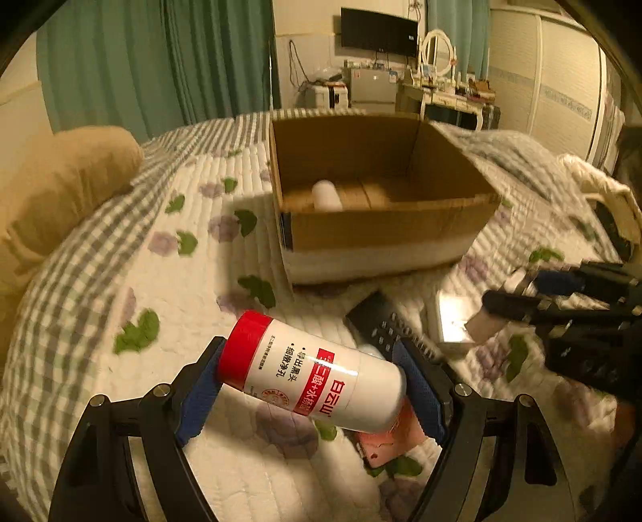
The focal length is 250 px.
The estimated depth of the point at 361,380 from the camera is 0.087 m.
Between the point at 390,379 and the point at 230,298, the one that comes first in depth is the point at 390,379.
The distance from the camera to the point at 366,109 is 1.635 m.
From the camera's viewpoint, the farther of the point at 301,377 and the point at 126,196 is the point at 126,196.
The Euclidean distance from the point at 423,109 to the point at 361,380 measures 2.246 m.
